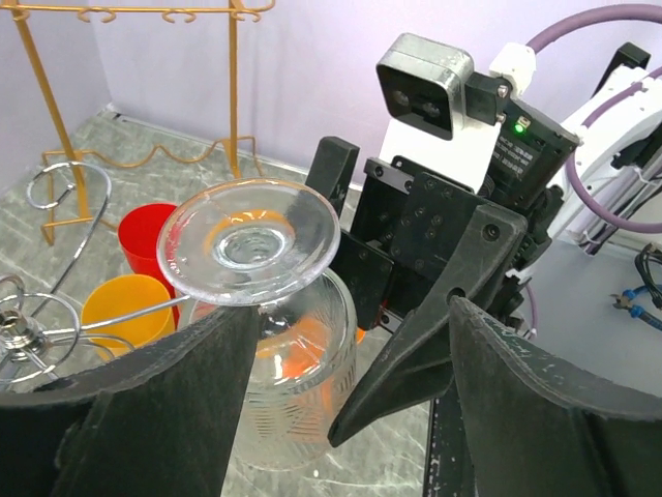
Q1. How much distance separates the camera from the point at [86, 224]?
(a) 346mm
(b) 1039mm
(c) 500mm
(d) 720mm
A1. (d) 720mm

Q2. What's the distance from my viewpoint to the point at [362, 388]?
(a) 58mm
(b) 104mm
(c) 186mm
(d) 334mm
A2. (c) 186mm

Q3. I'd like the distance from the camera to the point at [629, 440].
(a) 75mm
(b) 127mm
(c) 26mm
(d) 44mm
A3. (d) 44mm

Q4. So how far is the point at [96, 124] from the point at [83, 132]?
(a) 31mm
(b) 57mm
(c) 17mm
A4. (a) 31mm

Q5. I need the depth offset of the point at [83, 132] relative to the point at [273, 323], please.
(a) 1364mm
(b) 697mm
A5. (b) 697mm

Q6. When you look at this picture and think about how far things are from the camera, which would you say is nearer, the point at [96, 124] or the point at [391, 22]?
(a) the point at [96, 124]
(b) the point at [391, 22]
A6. (b) the point at [391, 22]

